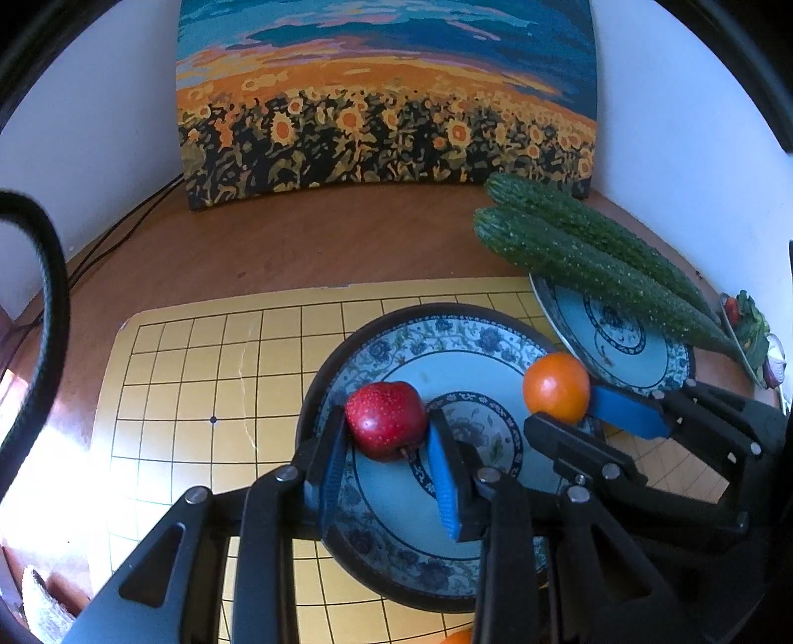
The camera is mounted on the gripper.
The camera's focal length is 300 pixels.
Which of the orange at column 556, row 388 or the sunflower painting at column 387, row 109 survives longer if the picture is cropped downward from its top?
=> The orange.
If a flash went off at the camera, which object would its light reach last, the sunflower painting at column 387, row 109 or the orange at column 556, row 388?
=> The sunflower painting.
If a point cloud filter discards everything nearer than a cutoff distance, which of the sunflower painting at column 387, row 109 or the red apple at column 387, row 420 could survive while the other is cut?
=> The sunflower painting.
Which way would a fan aimed from the red apple at column 387, row 420 at the orange at column 556, row 388 push the air, right or left as seen by the camera?
=> Right.
If this photo were turned upside down, would the sunflower painting at column 387, row 109 show up to the right or left of the orange at column 556, row 388?
=> Right.
